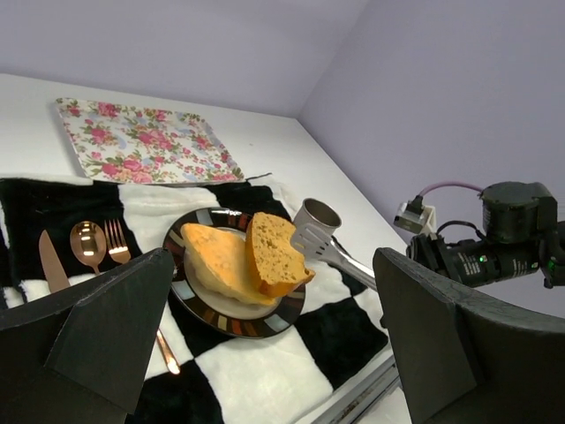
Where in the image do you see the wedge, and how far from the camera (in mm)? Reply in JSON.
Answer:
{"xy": [214, 256], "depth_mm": 442}

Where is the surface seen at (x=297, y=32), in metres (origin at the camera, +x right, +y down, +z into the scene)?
(0.030, -0.460, 0.855)

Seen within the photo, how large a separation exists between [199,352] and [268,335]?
9.1cm

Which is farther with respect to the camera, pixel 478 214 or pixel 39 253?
pixel 478 214

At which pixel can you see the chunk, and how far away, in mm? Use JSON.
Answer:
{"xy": [272, 252], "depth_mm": 467}

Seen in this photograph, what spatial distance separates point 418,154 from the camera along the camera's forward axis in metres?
0.865

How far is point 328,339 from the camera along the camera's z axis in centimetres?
51.2

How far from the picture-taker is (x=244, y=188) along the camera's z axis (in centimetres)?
66.2

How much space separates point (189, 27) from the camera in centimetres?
69.4

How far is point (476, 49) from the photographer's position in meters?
0.751

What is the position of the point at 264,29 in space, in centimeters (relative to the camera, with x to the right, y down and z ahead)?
(-4.8, -43.4, 79.6)

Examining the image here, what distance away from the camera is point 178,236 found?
1.582 ft

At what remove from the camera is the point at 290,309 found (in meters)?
0.497

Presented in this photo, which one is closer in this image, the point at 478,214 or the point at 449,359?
the point at 449,359

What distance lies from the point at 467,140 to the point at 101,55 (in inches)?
30.84

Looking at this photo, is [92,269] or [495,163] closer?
[92,269]

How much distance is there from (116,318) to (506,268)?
454 millimetres

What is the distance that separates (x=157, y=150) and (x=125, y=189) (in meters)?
0.156

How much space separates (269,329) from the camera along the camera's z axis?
0.453 meters
